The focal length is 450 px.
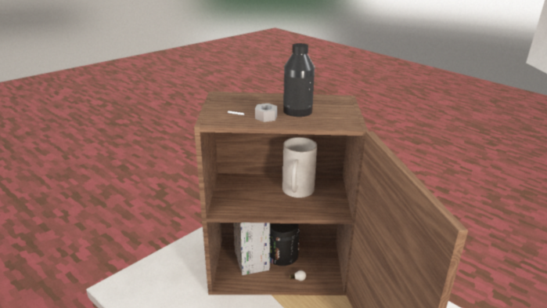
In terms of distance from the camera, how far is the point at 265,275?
105.8 centimetres

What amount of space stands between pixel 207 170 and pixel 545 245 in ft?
7.345

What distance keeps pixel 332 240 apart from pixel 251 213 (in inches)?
12.67

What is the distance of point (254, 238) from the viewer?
1018mm

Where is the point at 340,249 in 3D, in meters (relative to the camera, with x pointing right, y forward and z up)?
(0.162, 1.091, -0.234)

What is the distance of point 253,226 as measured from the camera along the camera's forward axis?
1.001 m

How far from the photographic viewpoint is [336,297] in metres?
1.008

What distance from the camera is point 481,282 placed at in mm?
2137

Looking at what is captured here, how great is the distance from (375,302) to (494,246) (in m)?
1.854

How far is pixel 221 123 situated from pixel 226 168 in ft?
0.814

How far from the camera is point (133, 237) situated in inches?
96.38

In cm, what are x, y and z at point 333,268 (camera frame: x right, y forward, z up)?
(14.6, 107.9, -27.7)

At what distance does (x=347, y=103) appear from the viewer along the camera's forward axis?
0.944 metres

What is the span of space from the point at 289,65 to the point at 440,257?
43.3cm

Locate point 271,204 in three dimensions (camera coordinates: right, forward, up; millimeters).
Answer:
(-3, 966, -107)

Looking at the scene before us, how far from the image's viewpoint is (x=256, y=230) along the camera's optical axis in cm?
100.9

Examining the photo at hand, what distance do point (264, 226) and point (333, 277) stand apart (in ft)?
0.689

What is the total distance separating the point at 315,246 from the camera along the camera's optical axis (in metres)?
1.152
